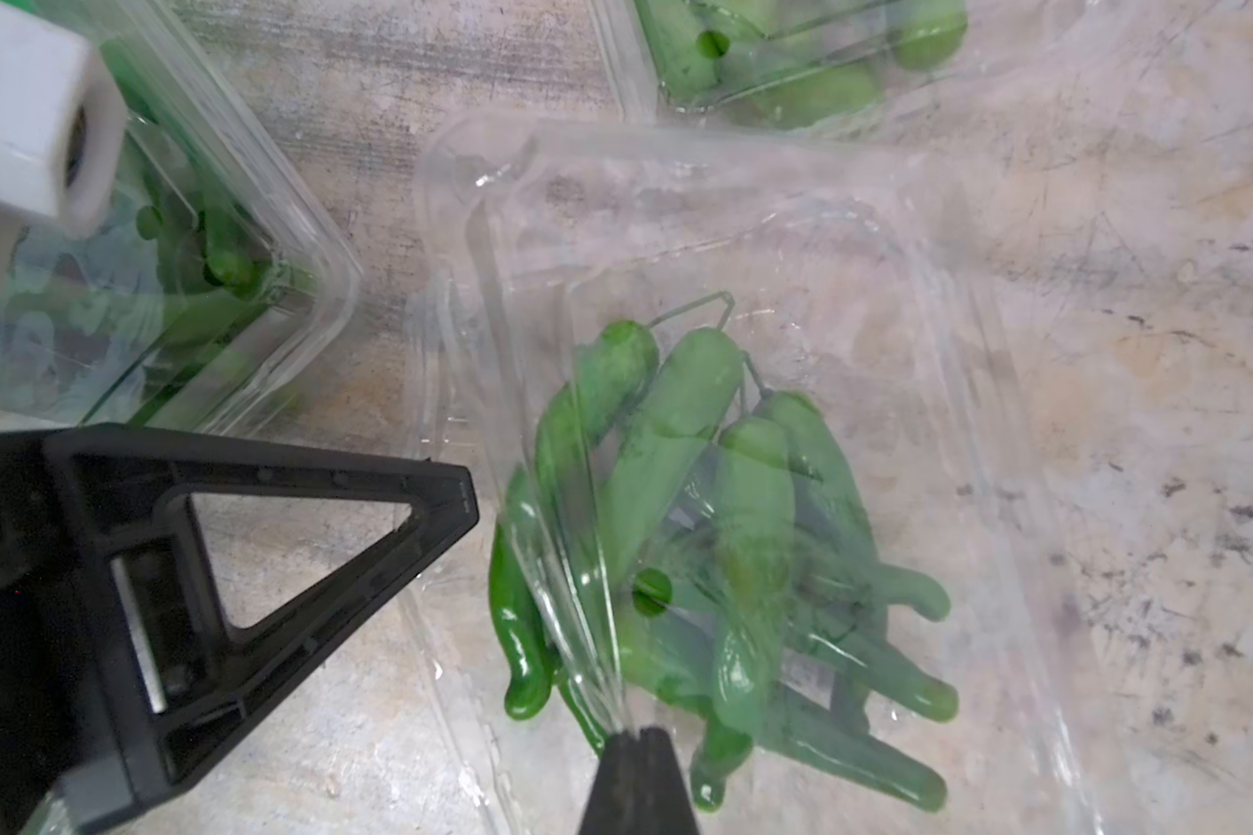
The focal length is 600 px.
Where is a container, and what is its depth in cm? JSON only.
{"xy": [792, 27], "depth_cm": 18.0}
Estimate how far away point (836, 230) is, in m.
0.213
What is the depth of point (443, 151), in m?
0.229
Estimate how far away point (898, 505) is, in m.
0.204
